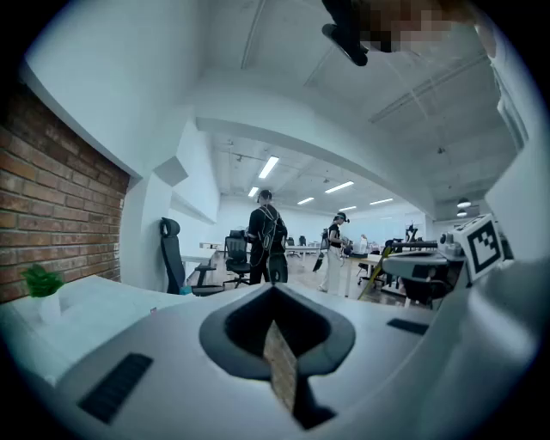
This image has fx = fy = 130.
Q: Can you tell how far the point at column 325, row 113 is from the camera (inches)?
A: 58.0 in.
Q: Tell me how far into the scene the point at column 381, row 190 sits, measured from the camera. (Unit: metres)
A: 3.754 m, roughly.
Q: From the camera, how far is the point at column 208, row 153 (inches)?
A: Close to 94.2 in.
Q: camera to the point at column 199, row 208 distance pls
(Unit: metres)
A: About 2.309 m from the camera.
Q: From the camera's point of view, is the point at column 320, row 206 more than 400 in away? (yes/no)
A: No.
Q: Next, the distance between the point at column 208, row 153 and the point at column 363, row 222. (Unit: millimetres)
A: 5768 mm
